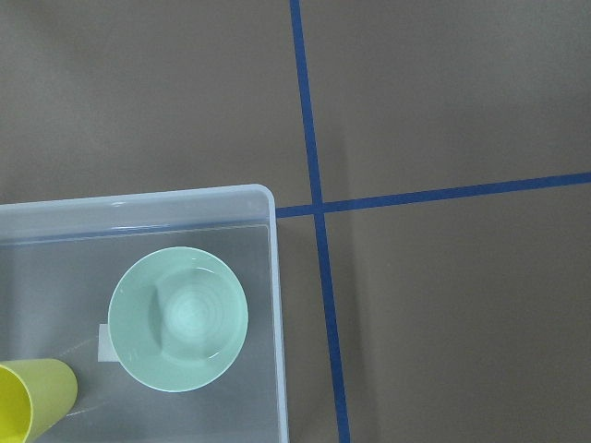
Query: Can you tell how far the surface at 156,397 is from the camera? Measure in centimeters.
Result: About 39.5 cm.
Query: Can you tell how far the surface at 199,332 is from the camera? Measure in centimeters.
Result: About 40.1 cm.
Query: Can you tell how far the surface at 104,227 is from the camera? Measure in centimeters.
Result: About 41.1 cm.
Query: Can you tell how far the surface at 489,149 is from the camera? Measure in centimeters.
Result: About 40.8 cm.
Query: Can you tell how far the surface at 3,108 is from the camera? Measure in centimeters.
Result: About 44.2 cm.
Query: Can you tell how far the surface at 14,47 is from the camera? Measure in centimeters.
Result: About 45.2 cm.
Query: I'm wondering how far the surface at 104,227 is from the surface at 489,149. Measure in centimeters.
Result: Looks like 37.5 cm.
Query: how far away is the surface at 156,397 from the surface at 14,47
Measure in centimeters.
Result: Straight line: 39.0 cm.
